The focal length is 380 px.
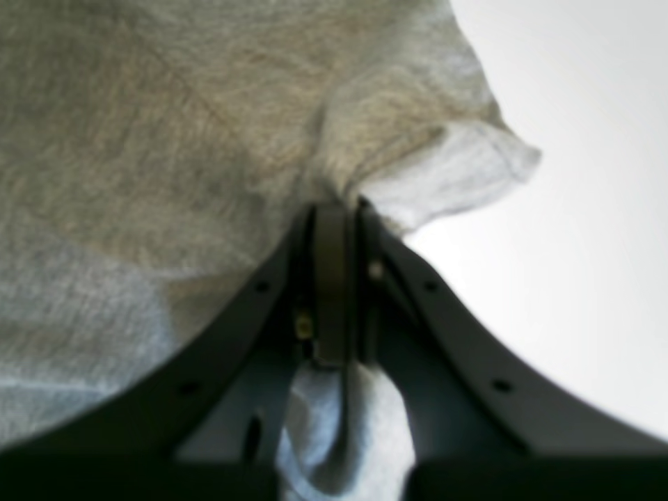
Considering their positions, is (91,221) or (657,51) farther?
(657,51)

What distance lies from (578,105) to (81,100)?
0.23m

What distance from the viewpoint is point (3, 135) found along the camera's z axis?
0.464 ft

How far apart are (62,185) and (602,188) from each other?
254mm

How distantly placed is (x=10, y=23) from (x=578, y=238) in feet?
0.88

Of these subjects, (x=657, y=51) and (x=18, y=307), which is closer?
(x=18, y=307)

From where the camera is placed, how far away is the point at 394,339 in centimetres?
8.9

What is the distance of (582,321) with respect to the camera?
202 mm

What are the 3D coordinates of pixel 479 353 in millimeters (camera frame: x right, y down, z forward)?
(25, 18, 65)

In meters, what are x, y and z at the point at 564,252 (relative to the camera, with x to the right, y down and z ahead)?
(0.124, 0.001, 0.199)

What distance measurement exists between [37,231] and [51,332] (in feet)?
0.12

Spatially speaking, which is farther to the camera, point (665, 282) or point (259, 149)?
point (665, 282)

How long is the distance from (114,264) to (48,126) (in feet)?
0.19

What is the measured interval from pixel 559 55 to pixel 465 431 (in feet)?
0.70

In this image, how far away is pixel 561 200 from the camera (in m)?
0.20

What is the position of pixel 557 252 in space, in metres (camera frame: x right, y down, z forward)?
(0.119, 0.001, 0.198)

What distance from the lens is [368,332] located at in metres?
0.10

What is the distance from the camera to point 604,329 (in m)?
0.20

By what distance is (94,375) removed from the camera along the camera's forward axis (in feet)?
0.46

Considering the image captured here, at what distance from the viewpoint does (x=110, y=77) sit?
14.5 cm

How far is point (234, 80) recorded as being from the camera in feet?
0.45
